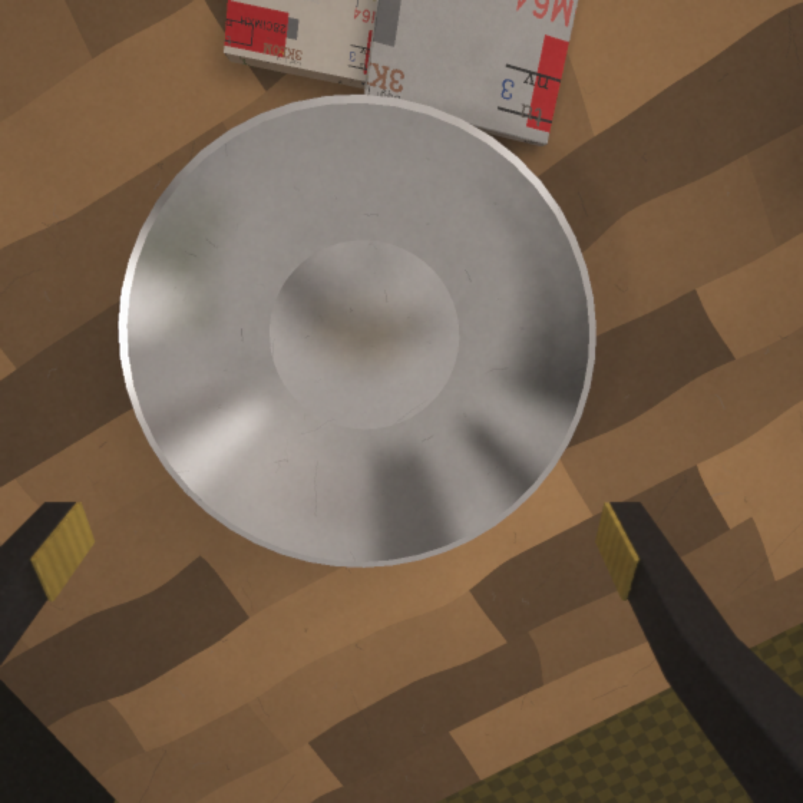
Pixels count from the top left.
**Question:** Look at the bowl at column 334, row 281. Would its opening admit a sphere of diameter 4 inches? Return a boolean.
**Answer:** true

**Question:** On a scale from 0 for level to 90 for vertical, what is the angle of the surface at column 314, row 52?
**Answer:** 0 degrees

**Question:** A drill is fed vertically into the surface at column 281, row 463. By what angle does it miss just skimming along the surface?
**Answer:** 42 degrees

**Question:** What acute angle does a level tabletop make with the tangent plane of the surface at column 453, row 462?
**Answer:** 48 degrees

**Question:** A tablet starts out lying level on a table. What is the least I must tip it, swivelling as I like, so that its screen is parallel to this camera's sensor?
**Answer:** 15 degrees

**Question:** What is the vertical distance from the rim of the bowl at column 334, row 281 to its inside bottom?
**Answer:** 2 inches

